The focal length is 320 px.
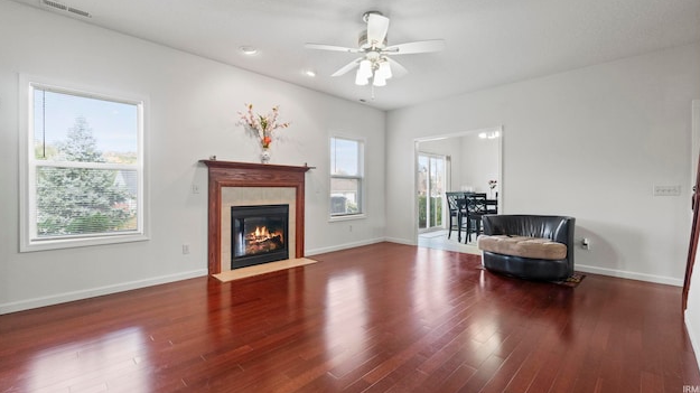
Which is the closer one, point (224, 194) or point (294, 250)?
point (224, 194)

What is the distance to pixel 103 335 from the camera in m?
2.54

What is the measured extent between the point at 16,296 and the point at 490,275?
515 centimetres

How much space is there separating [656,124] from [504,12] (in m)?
2.62

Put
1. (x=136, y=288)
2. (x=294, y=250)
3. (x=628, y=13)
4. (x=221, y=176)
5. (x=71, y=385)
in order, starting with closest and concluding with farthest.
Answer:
(x=71, y=385), (x=628, y=13), (x=136, y=288), (x=221, y=176), (x=294, y=250)

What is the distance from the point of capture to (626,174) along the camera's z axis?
416cm

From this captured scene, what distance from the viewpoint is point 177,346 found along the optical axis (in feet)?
7.71

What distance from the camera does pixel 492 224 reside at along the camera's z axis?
4737mm

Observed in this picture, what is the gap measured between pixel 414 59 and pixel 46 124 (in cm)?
417

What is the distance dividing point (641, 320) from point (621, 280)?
1534 millimetres

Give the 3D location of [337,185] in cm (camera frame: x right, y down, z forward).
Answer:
(-24, -22, 616)

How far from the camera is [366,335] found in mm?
2519

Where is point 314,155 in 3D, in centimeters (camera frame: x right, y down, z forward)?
(-63, -73, 561)

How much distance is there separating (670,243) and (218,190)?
226 inches

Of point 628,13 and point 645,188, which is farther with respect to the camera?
point 645,188

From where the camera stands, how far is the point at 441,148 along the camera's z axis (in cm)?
874

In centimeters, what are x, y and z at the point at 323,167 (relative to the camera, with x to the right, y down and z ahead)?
(-48, -52, 575)

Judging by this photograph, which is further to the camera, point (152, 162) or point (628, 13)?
point (152, 162)

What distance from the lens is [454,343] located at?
239 cm

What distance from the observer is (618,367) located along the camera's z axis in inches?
81.5

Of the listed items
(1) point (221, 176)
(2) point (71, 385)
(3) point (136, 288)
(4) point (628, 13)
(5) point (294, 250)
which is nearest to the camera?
(2) point (71, 385)

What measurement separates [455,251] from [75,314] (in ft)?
17.7

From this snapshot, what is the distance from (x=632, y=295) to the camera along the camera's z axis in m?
3.50
